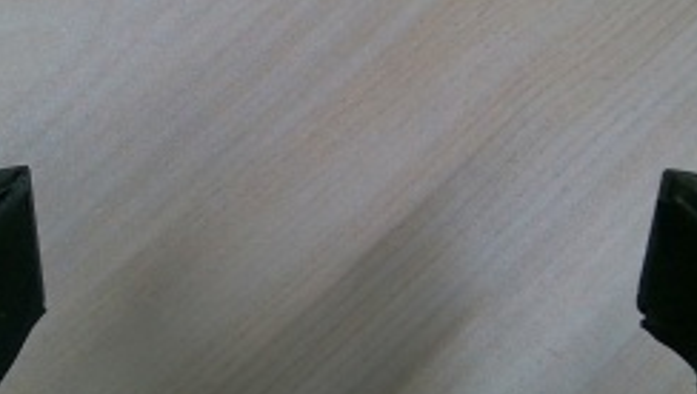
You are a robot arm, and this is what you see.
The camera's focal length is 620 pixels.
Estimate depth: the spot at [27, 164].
About 11.9 cm from the camera.
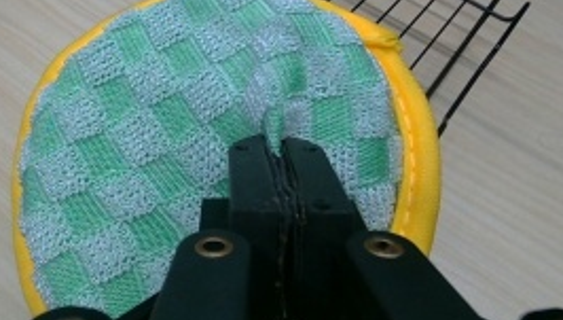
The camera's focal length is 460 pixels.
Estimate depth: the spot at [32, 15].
About 31.0 cm from the camera.
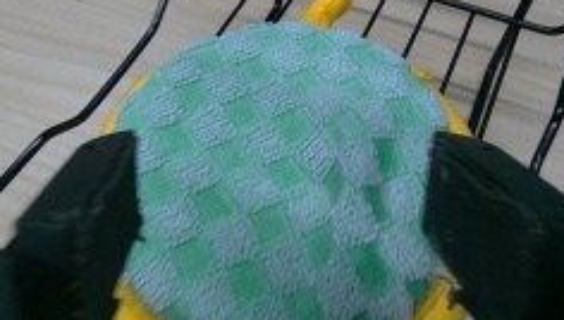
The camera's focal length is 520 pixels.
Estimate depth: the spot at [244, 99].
About 15.1 cm from the camera.
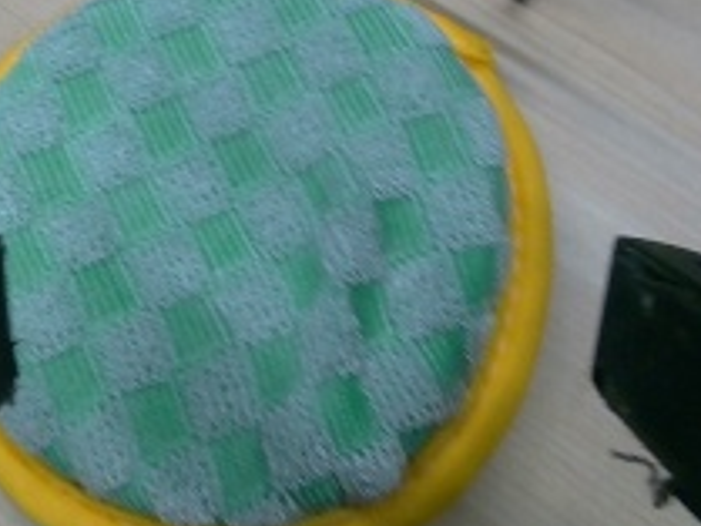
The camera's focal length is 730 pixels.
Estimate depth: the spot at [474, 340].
About 12.5 cm from the camera.
